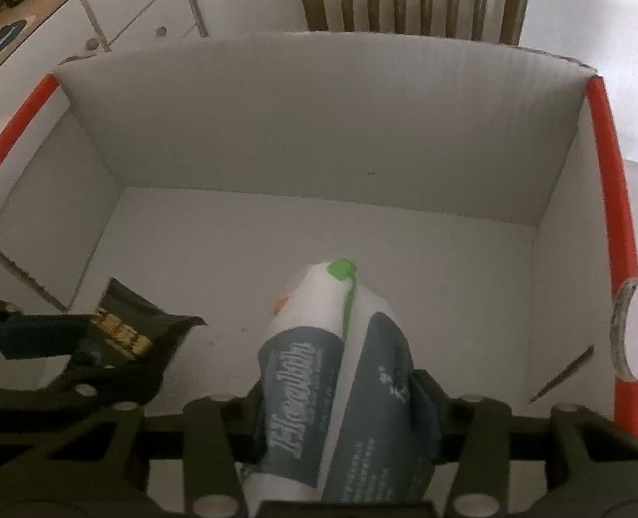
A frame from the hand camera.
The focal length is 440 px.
Compute the depth of pixel 165,112 in camera coordinates. In centimeters, please. Answer: 22.0
Find the depth of pixel 280,53. In centimeters, please. Answer: 17.5
Determine the distance from pixel 280,53 to pixel 353,374. In centimeters, please. Answer: 13.6
camera to pixel 281,221 distance pls
In centimeters, please. Answer: 25.4
Pixel 580,280 or pixel 353,374, farther from camera? Answer: pixel 580,280
Now find how far pixel 385,149 is from pixel 281,221. In centimeters, please. Answer: 7.7
